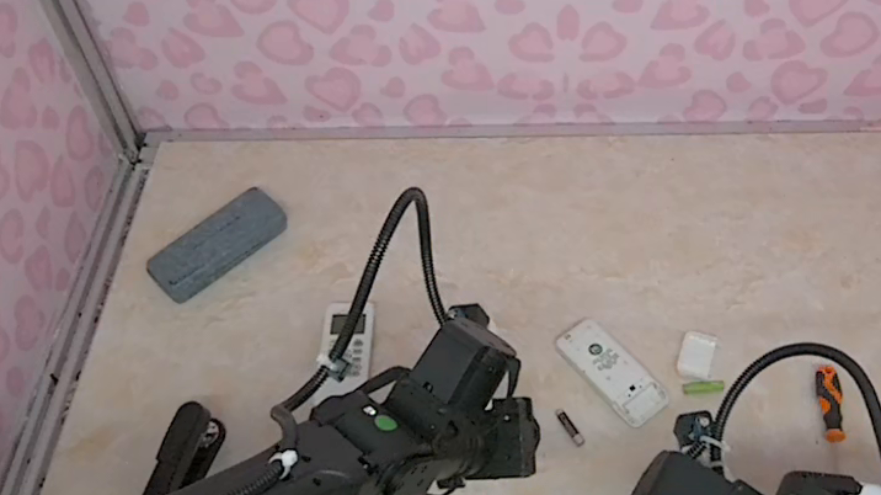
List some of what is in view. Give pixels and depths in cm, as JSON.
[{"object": "grey rectangular sponge block", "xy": [217, 244], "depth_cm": 107.4}]
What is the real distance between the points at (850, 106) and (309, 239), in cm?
74.1
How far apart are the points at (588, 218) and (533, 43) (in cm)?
23.2
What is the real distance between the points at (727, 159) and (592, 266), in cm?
26.0
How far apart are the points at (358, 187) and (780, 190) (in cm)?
54.0
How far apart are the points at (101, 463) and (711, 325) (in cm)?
66.2
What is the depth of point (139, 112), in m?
1.24
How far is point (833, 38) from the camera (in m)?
1.17
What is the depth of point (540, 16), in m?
1.13
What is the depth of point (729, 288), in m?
1.08
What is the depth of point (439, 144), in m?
1.22
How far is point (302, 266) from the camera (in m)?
1.09
